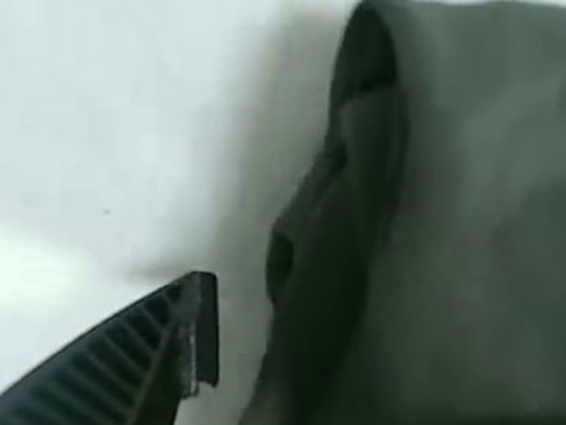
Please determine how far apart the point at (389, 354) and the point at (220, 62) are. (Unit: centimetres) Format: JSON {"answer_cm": 4.9}
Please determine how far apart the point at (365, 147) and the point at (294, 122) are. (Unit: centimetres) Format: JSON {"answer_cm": 1.5}
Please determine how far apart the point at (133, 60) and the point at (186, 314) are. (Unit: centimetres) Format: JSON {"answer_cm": 4.0}
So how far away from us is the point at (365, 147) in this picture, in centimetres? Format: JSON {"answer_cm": 10.8}
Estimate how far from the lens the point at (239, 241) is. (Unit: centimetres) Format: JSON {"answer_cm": 12.5}
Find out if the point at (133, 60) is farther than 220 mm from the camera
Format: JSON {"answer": false}
